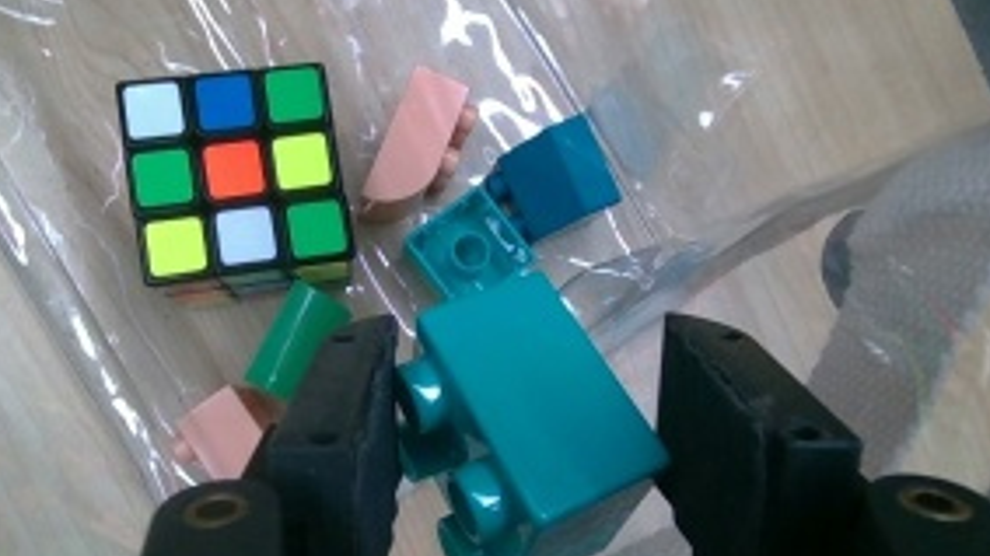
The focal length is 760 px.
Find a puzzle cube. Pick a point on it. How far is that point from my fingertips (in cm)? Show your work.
Where the fingertips would meet: pixel (528, 366), depth ≈ 11.2 cm
Puzzle cube: pixel (229, 134), depth ≈ 20.3 cm
Forward = object depth - fingertip depth = 20.3 - 11.2 = 9.1 cm
Right of the fingertips ≈ -7.3 cm
Down from the fingertips ≈ -5.7 cm
Total distance = sqrt(forward^2 + right^2 + down^2) = sqrt(9.1^2 + (-7.3)^2 + (-5.7)^2) = 13.0 cm
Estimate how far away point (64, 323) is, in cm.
24.6
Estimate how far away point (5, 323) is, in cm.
24.3
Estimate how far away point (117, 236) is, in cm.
25.1
